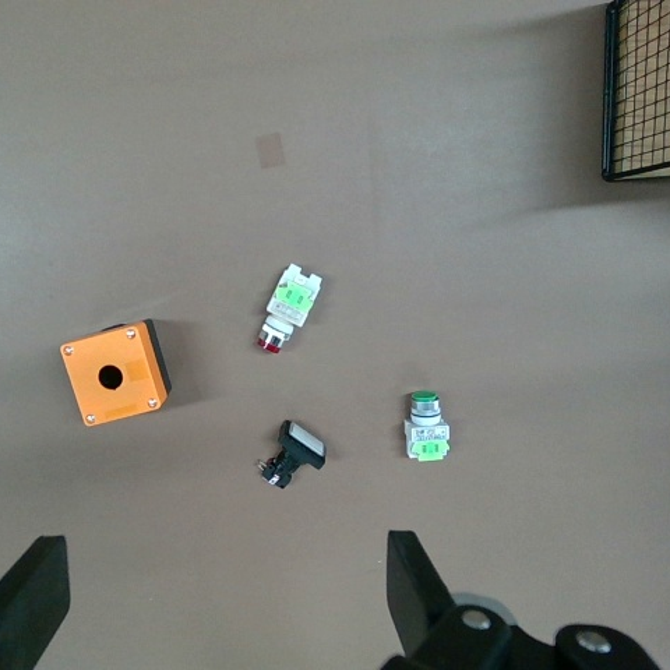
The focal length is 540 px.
In tool terms, how much left/right and up/down until the tool tip points at the orange box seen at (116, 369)?
[A] left: 0.12 m; up: 0.01 m
[B] right: 0.12 m; up: 0.01 m
A
The orange box: how far in front of the fingers, along the direction the hand points?
[A] 0.68 m
[B] 0.33 m
[C] 0.16 m
[D] 1.43 m
B
